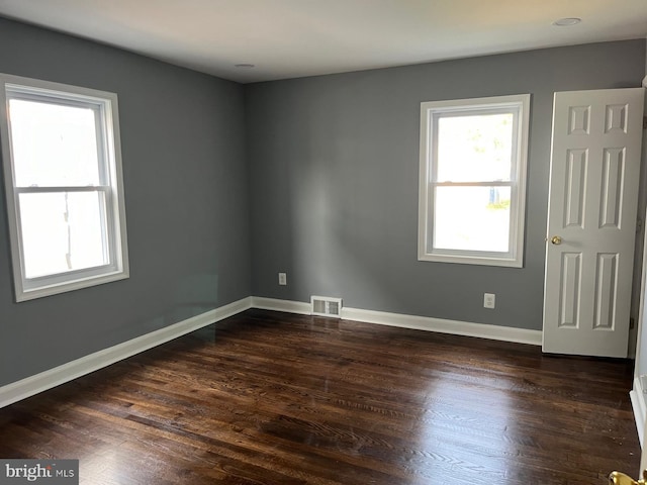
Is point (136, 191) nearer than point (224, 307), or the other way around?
point (136, 191)

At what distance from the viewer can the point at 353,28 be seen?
313 cm

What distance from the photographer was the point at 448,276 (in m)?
4.22

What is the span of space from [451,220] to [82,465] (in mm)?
3336

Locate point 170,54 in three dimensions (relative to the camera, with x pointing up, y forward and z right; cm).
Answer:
(152, 370, -124)

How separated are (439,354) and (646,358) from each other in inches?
57.8

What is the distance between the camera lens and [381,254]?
4480 mm

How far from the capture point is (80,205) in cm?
341

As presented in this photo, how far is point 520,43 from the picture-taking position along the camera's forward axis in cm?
352

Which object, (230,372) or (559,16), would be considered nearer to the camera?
(559,16)

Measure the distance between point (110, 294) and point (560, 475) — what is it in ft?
10.6

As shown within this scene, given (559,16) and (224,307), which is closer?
(559,16)

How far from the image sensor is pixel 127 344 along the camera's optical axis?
3.75m

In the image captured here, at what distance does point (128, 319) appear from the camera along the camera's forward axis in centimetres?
377

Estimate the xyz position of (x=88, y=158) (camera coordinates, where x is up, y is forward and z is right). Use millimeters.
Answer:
(636, 3453, -1772)

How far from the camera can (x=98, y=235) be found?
357 centimetres

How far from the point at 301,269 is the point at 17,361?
104 inches

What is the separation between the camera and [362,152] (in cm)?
445

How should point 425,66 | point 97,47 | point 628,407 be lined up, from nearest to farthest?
1. point 628,407
2. point 97,47
3. point 425,66

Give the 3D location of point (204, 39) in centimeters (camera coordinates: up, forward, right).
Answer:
(148, 334, -87)

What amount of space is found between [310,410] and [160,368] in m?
1.36

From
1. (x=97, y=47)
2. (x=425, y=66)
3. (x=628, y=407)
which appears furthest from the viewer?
(x=425, y=66)

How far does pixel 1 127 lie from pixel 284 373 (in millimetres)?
2464
